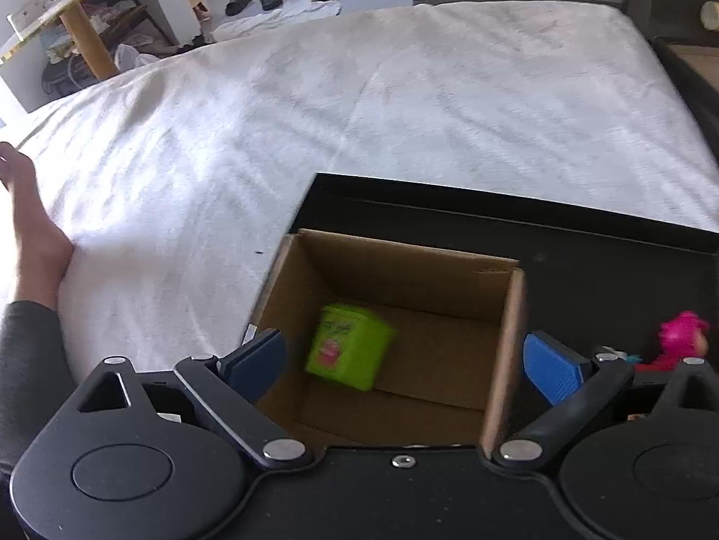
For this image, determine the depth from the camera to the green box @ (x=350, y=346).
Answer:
Roughly 245 millimeters
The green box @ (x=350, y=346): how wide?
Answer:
Roughly 49 millimeters
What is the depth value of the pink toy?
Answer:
Roughly 241 millimeters
